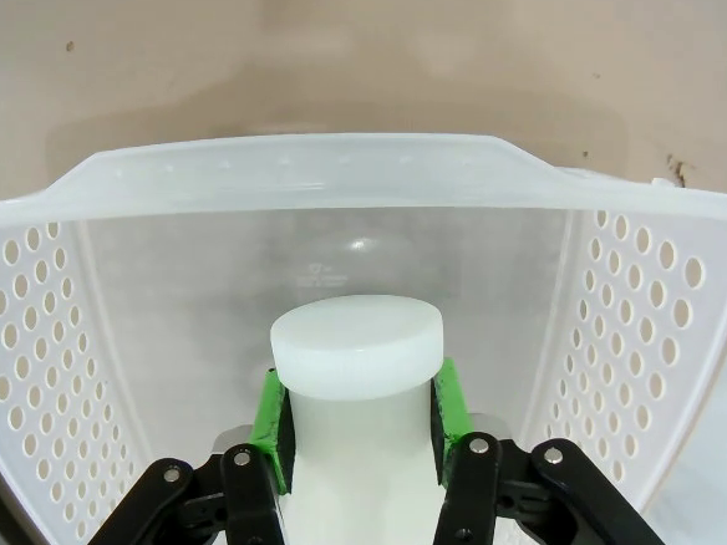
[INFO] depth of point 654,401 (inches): 4
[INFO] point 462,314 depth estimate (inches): 7
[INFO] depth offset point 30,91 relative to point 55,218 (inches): 2
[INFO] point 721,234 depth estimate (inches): 3
